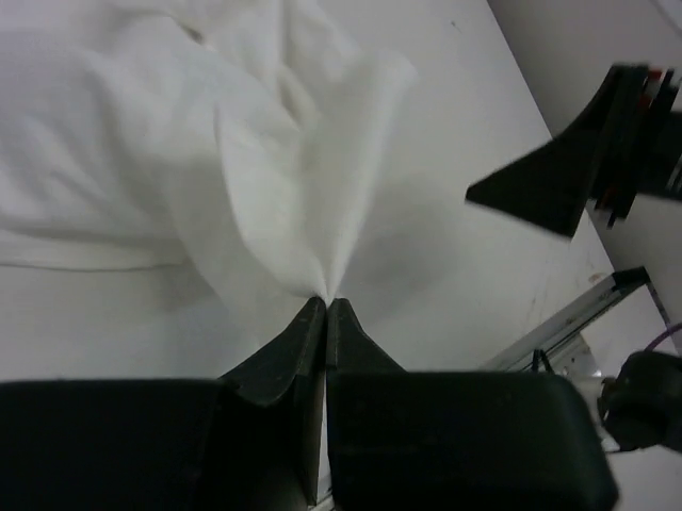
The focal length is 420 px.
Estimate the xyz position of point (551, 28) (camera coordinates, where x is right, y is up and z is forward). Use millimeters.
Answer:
(338, 380, 670)

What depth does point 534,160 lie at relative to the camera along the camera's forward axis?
25.8cm

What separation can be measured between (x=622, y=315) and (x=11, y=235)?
0.715m

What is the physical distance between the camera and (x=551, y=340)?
51.6cm

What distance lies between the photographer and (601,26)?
61.2cm

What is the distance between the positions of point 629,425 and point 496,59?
0.491 metres

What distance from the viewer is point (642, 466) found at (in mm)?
538

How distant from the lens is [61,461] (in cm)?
3.0

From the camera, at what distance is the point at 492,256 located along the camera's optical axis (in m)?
0.504

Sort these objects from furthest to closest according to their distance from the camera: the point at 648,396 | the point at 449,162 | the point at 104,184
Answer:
the point at 449,162, the point at 648,396, the point at 104,184

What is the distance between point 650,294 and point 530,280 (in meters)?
0.266

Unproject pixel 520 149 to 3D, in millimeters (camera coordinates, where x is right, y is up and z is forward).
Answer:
(243, 154, 569)

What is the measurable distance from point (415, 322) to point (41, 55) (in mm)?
400

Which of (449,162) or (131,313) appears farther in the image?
(449,162)

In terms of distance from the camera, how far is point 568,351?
52.3 centimetres

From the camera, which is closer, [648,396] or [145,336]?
[145,336]

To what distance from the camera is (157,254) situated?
341 millimetres

